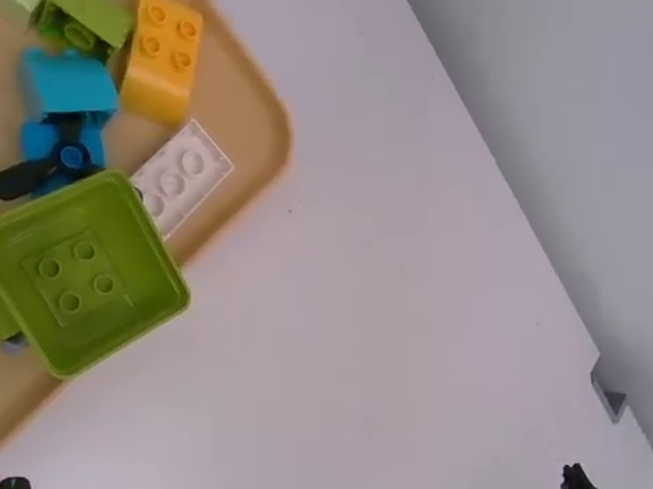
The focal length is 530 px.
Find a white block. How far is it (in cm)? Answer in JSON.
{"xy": [183, 178], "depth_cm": 26.5}
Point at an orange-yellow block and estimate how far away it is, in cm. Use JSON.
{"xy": [163, 55], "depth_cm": 25.2}
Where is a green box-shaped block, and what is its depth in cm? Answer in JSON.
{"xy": [82, 272], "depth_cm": 22.5}
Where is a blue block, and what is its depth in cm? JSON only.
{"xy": [66, 86], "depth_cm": 22.0}
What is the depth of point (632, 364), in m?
0.509
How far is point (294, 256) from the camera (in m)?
0.314
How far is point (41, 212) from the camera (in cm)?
20.2
